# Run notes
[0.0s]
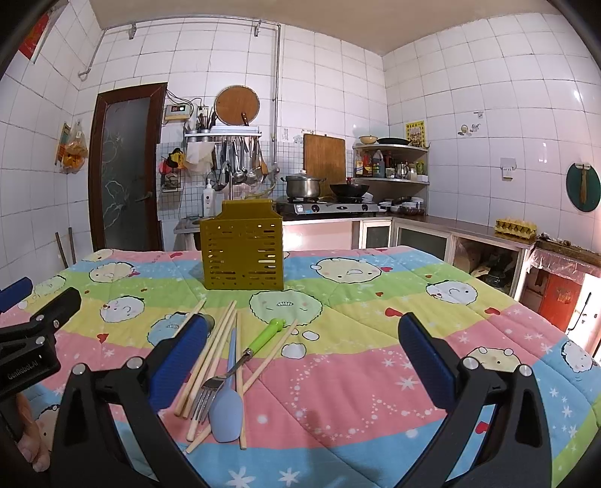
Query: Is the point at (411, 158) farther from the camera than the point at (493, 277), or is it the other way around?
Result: point at (411, 158)
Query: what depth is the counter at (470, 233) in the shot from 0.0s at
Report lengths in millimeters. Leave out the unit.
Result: 1139
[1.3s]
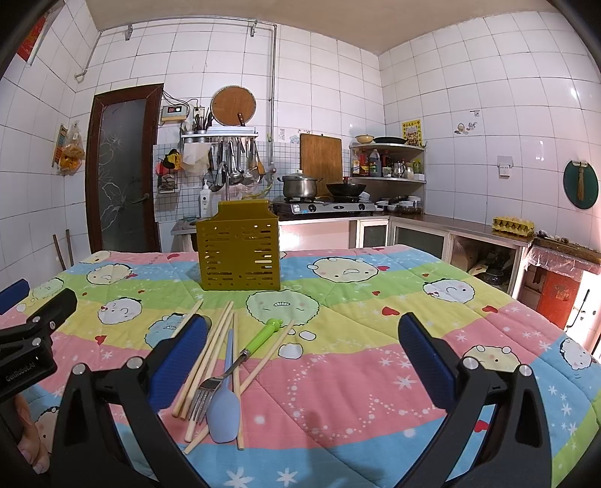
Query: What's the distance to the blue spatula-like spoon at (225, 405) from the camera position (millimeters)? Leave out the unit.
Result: 154
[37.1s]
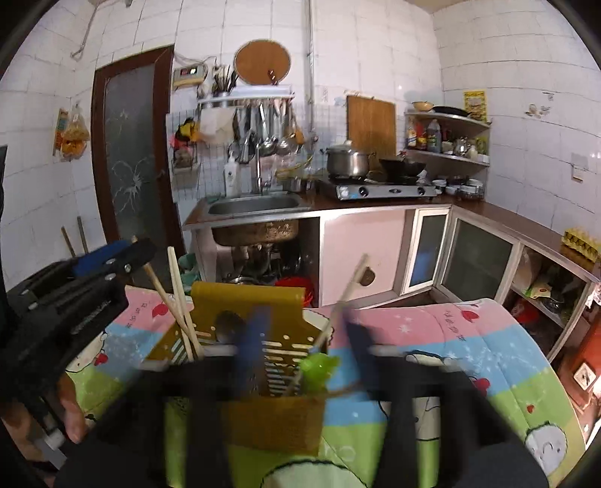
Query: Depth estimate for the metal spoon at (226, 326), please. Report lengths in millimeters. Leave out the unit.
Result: 194
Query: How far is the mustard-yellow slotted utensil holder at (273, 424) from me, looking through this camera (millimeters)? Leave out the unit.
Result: 138
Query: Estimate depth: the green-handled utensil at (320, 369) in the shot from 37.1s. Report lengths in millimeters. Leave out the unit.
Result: 112
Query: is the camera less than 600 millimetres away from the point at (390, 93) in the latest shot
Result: No
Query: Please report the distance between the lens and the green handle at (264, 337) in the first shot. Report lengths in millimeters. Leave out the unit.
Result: 263
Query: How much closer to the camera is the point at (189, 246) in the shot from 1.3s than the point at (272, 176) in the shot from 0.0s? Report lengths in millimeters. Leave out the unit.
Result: 523
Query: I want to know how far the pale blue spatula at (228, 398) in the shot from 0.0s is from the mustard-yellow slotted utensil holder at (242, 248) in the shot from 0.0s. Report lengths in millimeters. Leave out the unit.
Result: 272
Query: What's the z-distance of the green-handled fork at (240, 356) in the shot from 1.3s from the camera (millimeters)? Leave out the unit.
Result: 227
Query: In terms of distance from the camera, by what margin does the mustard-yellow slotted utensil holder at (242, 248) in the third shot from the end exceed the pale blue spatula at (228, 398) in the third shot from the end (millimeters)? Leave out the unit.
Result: 237
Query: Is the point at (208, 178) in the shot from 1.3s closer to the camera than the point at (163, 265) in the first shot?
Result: No
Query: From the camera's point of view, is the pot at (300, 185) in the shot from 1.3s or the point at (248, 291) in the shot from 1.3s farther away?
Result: pot at (300, 185) in the shot from 1.3s
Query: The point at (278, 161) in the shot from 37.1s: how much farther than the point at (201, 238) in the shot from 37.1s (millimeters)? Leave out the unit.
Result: 386
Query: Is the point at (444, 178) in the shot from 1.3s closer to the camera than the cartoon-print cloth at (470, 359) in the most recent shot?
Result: No
